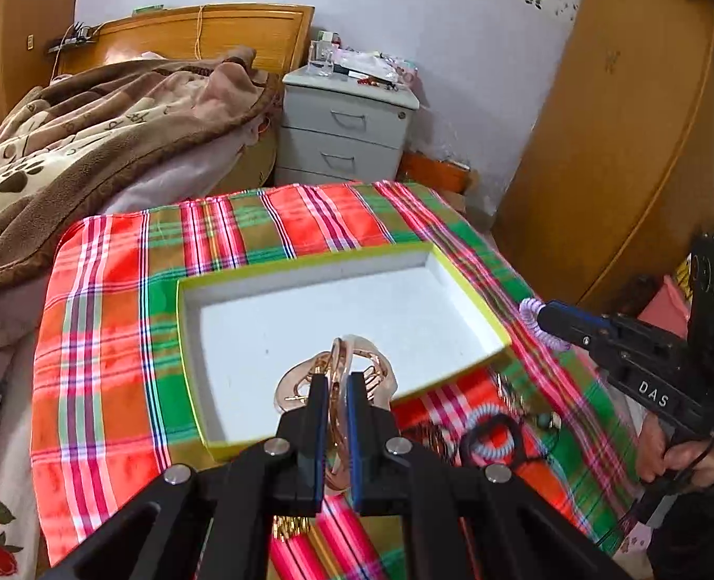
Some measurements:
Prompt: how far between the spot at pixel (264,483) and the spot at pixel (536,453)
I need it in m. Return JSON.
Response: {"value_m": 0.285}

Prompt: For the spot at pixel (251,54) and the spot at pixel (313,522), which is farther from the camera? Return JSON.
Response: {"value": "spot at pixel (251,54)"}

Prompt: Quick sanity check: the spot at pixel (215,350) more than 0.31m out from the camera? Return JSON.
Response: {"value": false}

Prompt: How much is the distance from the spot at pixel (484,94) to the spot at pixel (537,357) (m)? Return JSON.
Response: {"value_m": 1.278}

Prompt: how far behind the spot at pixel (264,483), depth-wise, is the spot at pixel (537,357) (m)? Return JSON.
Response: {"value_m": 0.271}

